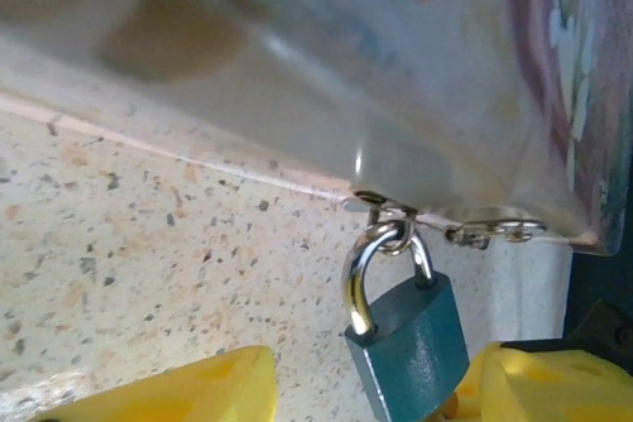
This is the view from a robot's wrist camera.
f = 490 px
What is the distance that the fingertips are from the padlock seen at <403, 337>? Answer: ~0.8 cm
